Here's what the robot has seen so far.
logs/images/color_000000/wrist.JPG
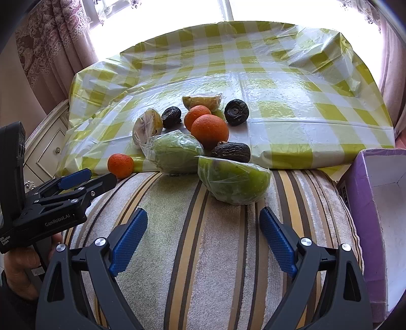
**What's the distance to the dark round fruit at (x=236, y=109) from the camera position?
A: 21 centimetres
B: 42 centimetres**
A: 21 centimetres

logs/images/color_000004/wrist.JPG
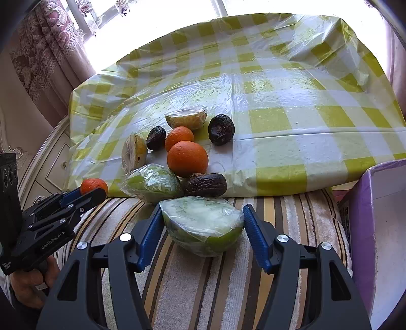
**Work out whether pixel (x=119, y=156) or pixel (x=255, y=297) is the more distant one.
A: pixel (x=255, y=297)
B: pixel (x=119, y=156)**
B: pixel (x=119, y=156)

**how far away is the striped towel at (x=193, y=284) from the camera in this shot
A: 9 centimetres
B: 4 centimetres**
A: 9 centimetres

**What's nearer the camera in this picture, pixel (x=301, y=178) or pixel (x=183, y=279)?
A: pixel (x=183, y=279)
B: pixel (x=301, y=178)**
A: pixel (x=183, y=279)

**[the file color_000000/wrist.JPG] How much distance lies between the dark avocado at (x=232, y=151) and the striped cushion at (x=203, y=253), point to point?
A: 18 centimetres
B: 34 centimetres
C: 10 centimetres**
C: 10 centimetres

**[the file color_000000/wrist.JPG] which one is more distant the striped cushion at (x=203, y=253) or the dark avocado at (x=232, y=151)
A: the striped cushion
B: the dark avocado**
B: the dark avocado

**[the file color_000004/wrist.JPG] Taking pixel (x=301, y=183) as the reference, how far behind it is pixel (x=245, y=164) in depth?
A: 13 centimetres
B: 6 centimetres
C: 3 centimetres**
C: 3 centimetres

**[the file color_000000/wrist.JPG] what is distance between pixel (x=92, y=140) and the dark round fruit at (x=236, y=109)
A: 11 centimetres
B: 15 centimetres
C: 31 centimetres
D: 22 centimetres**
C: 31 centimetres

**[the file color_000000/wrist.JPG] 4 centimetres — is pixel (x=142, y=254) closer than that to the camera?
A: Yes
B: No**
B: No

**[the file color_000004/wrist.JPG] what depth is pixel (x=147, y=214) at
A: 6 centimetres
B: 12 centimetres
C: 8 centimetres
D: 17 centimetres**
D: 17 centimetres

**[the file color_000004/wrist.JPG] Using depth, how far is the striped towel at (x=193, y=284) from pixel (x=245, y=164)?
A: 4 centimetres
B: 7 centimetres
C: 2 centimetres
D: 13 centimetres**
D: 13 centimetres

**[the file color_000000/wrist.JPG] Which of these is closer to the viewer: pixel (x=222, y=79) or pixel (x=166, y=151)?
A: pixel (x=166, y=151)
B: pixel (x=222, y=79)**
A: pixel (x=166, y=151)

